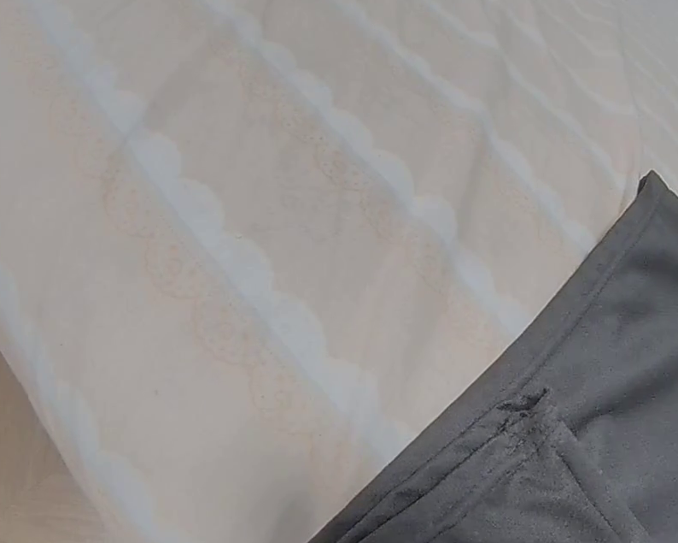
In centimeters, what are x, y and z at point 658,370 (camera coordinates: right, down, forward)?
(15.6, 4.5, 17.7)

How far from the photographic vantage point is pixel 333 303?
0.16 metres

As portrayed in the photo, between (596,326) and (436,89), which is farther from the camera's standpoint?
(436,89)

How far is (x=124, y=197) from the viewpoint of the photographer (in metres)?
0.16

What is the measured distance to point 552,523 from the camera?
128 millimetres

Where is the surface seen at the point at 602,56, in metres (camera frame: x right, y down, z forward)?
(0.226, -0.209, 0.348)

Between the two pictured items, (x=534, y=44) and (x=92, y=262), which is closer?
(x=92, y=262)

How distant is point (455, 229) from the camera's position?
0.19 metres

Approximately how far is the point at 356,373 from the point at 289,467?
0.04m

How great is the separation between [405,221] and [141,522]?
0.14 m

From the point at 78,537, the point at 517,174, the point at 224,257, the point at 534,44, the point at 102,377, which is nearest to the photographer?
the point at 102,377

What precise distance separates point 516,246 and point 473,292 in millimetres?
39

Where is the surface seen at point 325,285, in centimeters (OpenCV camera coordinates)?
(-0.5, 0.5, 16.2)

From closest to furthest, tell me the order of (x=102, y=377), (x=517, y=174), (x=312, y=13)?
(x=102, y=377)
(x=517, y=174)
(x=312, y=13)

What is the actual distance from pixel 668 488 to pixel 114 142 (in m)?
0.28

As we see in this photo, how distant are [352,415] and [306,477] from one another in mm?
25

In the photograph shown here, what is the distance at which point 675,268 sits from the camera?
0.700 feet

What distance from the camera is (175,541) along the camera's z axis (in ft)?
0.40

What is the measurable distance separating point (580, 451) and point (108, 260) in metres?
0.19

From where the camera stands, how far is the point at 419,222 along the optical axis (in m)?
0.19

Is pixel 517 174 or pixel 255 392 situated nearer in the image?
pixel 255 392

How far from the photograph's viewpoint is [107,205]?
0.16 m

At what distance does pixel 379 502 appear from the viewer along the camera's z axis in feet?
0.42
